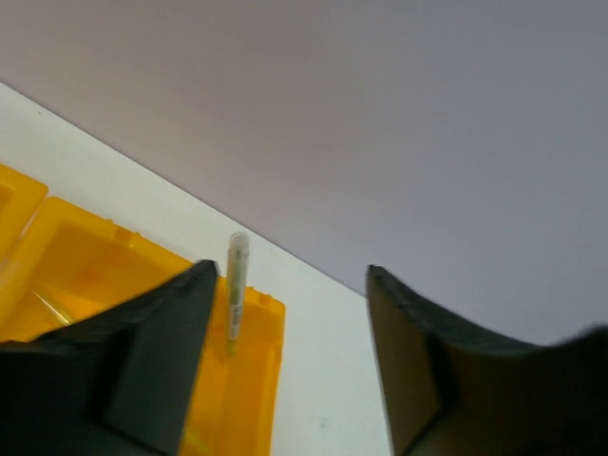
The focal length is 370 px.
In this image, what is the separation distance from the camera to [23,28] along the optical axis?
21.4 centimetres

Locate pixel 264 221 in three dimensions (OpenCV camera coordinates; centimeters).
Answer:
(-3.6, -0.9, 33.7)

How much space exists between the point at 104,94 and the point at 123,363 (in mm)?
225

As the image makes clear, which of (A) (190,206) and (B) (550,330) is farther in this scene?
(B) (550,330)

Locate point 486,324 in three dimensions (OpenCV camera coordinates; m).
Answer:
(0.227, 0.115, 0.460)

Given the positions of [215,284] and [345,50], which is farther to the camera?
[345,50]

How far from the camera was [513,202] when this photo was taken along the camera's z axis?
0.292 metres

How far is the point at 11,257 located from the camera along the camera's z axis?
14.3 centimetres

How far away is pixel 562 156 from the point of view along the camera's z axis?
0.830 ft

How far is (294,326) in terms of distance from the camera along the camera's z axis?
0.338 metres

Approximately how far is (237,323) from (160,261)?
0.070 metres

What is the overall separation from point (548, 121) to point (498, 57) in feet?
0.200

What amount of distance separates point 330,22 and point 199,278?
0.503 ft

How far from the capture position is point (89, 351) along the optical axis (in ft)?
0.216

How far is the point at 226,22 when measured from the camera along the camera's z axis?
0.202 m

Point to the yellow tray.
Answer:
(249,399)

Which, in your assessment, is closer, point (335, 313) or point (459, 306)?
point (335, 313)

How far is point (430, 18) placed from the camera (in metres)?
0.192
